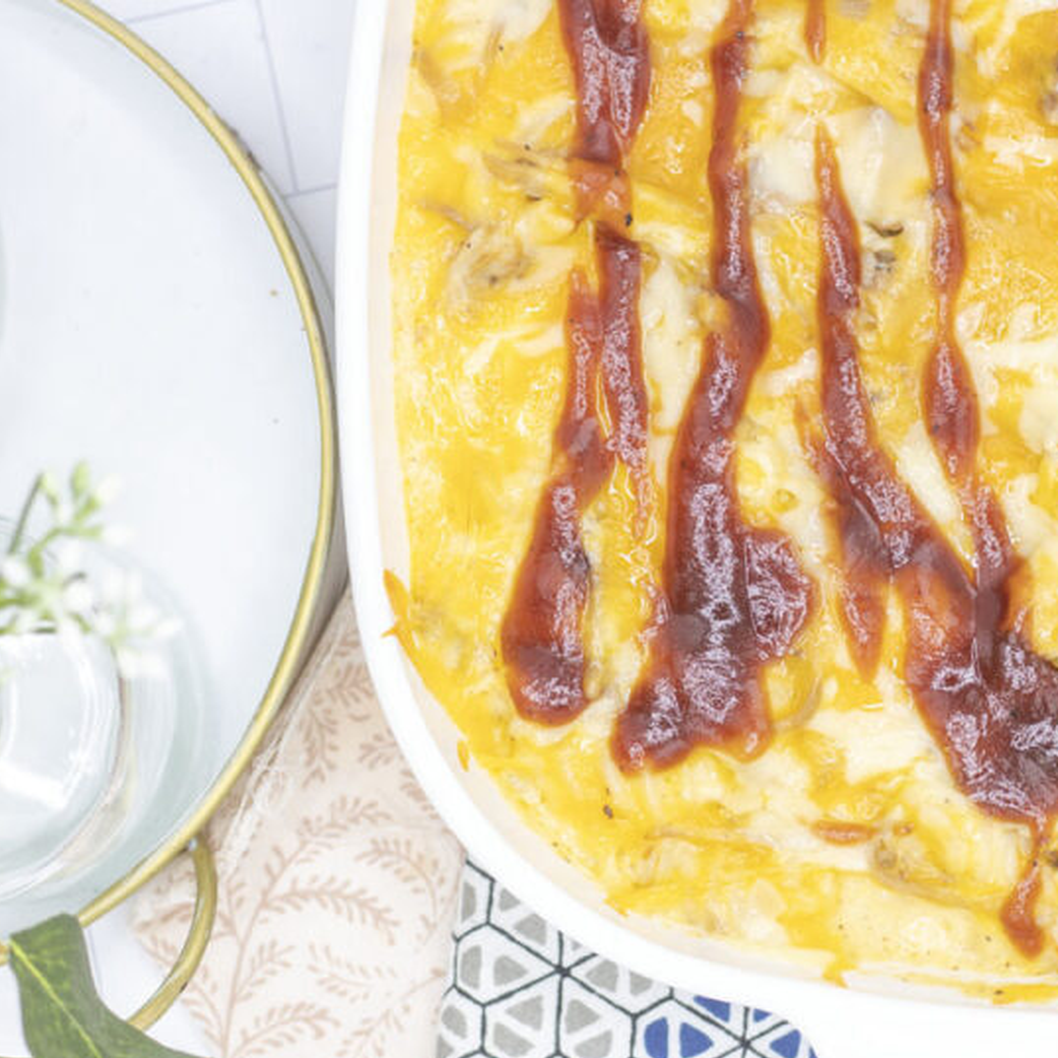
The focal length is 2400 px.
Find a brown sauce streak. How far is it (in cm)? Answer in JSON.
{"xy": [962, 609], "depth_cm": 38.6}
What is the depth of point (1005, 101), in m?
0.386
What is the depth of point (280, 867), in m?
0.428
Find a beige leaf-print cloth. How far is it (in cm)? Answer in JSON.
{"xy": [328, 944], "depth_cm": 43.0}
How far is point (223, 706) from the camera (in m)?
0.411
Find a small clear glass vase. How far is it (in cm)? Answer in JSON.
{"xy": [44, 759], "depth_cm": 40.3}
